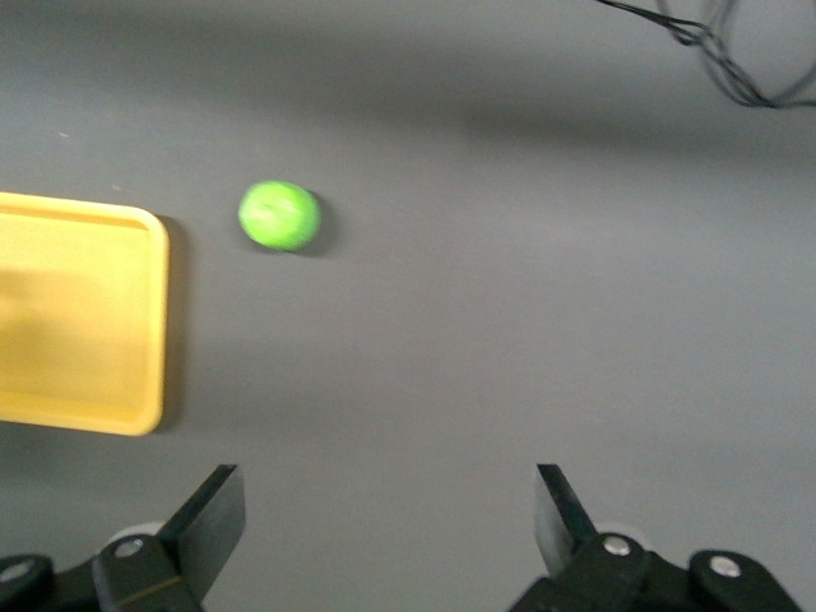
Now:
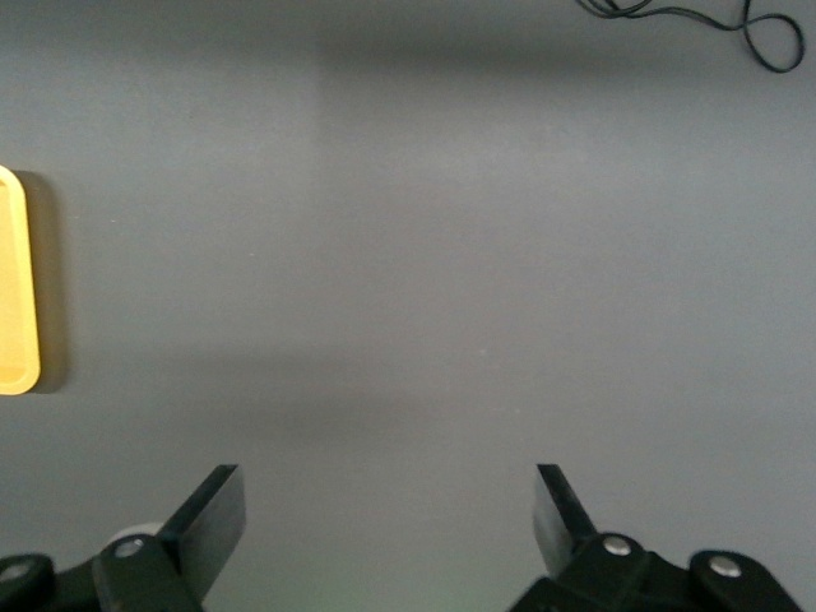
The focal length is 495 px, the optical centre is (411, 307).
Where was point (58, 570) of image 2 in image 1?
on the gripper
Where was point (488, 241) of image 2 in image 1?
[613, 312]
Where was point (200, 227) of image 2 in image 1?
[330, 280]
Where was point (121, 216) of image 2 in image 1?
[253, 264]
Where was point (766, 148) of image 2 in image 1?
out of view
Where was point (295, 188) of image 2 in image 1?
[428, 248]
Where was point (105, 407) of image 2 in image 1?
[215, 449]
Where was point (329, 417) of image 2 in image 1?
[439, 473]
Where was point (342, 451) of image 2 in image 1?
[448, 508]
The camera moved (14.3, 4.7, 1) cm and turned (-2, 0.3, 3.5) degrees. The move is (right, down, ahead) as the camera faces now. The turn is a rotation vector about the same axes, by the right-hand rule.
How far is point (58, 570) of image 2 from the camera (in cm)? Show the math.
Same point in image 1: it moves with the camera, so can't triangulate
Estimated depth ≈ 64.7 cm
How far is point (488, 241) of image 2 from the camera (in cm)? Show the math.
Same point in image 1: (613, 312)
Lens distortion: small
Without the rotation = (613, 312) rotated by (2, -0.3, -3.5) degrees = (610, 282)
Parallax in x = 610 - 488 = 122 px
Pixels from centre = 610 - 411 = 199 px
Depth = (focal length * move right - pixels from centre * move ahead) / parallax = (495 * 14.3 - 199 * 1) / 122 = (7078.5 - 199) / 122 = 6879.5 / 122 = 56.4 cm
